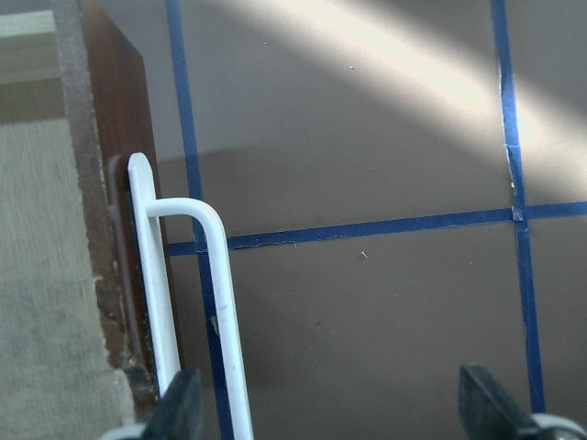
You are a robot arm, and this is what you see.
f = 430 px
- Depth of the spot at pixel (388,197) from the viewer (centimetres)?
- 32.1 centimetres
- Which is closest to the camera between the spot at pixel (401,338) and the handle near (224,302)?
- The handle near (224,302)
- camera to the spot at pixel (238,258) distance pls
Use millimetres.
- 329 millimetres
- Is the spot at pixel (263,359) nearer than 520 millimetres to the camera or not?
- Yes
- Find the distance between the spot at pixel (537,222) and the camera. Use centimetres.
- 31.5 centimetres
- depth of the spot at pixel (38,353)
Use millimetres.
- 217 millimetres
